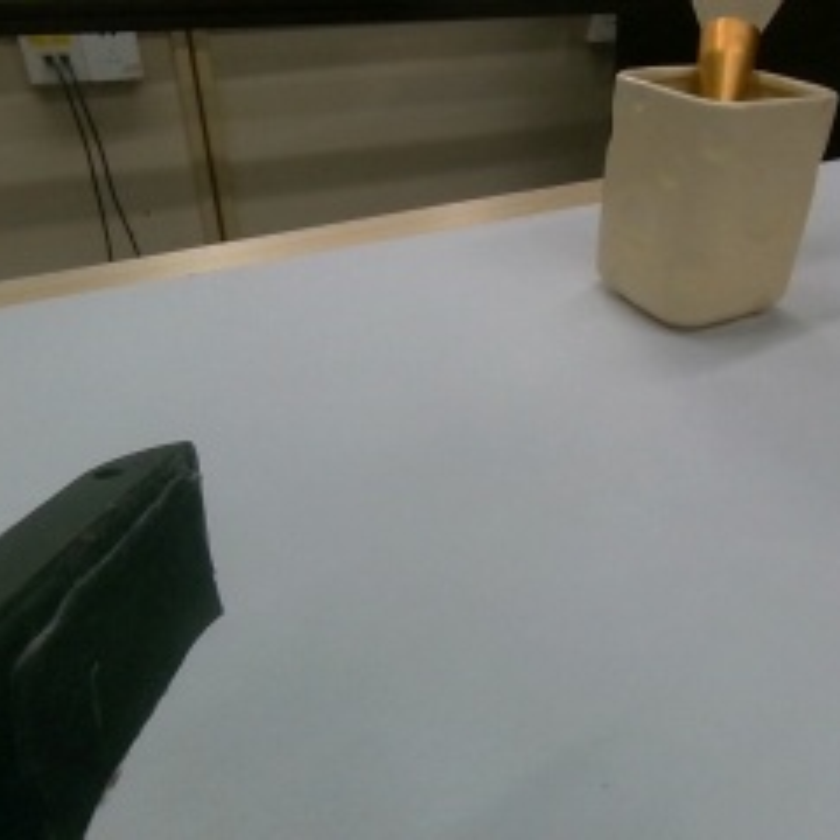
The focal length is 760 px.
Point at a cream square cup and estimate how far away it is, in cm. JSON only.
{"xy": [712, 162], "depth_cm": 32.5}
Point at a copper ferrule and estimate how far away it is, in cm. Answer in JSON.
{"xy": [729, 36], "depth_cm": 36.3}
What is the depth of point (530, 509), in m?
0.265
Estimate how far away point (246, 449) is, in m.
0.288
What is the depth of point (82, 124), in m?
1.281
